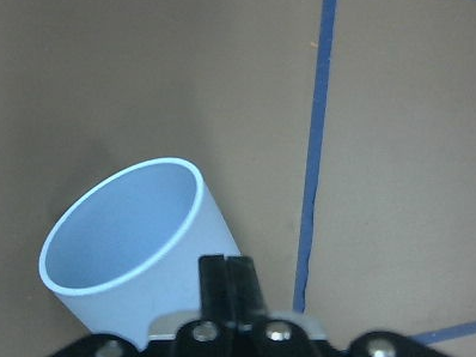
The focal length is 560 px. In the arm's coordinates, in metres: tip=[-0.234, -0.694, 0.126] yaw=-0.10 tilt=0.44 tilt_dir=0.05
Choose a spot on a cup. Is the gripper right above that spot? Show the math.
Cup: at (120, 256)
Where the gripper would land: (133, 220)
Offset right in the picture ≈ -0.006 m
Offset up in the picture ≈ -0.016 m
Picture right, in the arm's axes = (cos(yaw), sin(yaw)) = (cos(-0.10), sin(-0.10)) = (0.995, -0.100)
Picture up, in the arm's axes = (-sin(yaw), cos(yaw)) = (0.100, 0.995)
Move = offset right × picture right + offset up × picture up = -0.006 × (0.995, -0.100) + (-0.016) × (0.100, 0.995) = (-0.008, -0.015) m
New position = tip + move = (-0.234, -0.694) + (-0.008, -0.015) = (-0.242, -0.709) m
Length of the move = √((-0.008)² + (-0.015)²) = 0.017 m
Lined up (within 0.02 m)? 0.017 < 0.02, so yes
